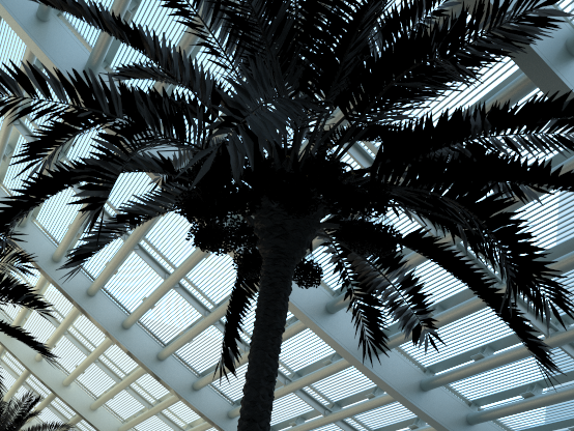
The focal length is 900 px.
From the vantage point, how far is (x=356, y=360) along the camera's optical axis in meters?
13.3

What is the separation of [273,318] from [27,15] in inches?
317

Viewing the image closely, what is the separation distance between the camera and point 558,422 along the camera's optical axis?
13.3 m

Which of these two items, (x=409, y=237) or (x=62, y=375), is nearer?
(x=409, y=237)

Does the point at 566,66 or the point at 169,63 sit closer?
the point at 169,63

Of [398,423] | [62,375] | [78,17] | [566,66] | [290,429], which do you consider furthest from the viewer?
[62,375]

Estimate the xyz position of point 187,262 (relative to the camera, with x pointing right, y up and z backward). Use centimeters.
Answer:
(-164, -78, -1488)

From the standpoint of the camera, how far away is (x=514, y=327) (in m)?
7.49

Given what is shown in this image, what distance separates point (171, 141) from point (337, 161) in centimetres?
137

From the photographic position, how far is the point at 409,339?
501 inches

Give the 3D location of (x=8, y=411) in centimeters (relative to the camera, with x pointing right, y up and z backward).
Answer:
(-723, -506, -2292)

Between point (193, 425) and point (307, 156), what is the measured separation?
1544cm

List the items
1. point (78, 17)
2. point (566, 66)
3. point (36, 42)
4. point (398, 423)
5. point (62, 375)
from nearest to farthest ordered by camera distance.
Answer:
point (78, 17)
point (566, 66)
point (36, 42)
point (398, 423)
point (62, 375)

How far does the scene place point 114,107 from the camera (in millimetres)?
6825

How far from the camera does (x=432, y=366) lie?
45.1 ft

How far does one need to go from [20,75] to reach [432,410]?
29.7 ft

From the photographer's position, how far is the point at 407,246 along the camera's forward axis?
7.57 meters

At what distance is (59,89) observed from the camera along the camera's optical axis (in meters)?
6.62

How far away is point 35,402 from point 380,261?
17446 millimetres

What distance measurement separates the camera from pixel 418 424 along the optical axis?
15.1 meters

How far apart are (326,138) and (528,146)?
170 centimetres

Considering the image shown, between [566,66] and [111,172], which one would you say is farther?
[566,66]

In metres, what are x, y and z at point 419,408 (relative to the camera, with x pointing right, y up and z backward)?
(2.01, -2.91, -13.46)
